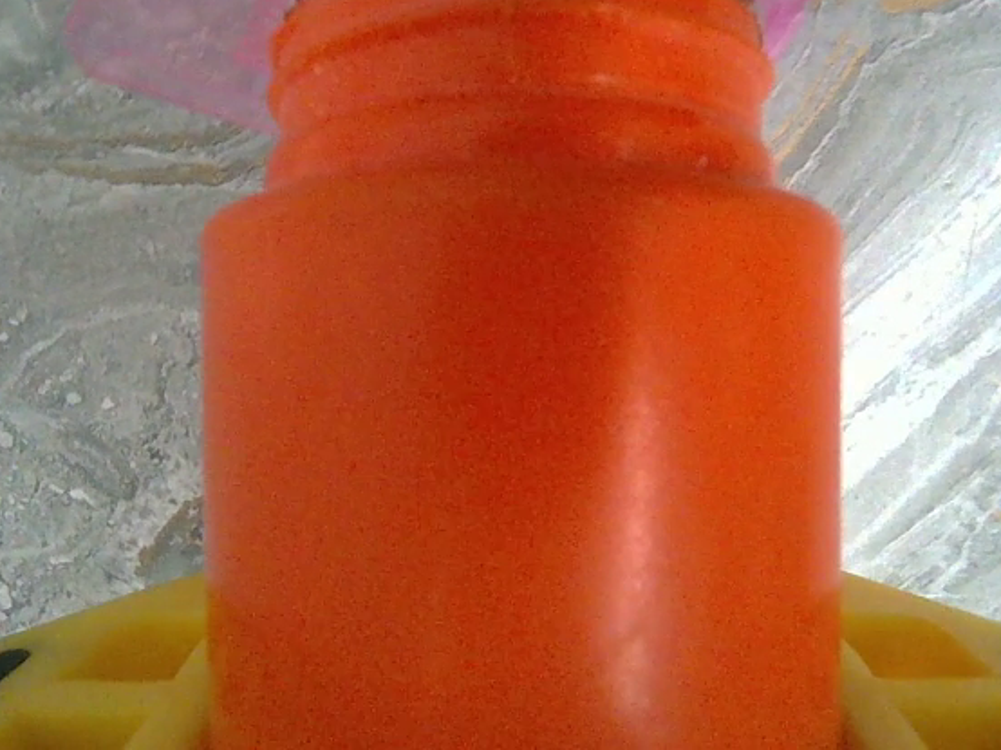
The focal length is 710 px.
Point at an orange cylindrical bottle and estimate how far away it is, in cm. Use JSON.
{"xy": [521, 308], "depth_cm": 4.9}
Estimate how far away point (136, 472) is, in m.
0.139
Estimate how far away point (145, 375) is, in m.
0.133
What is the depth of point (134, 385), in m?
0.134
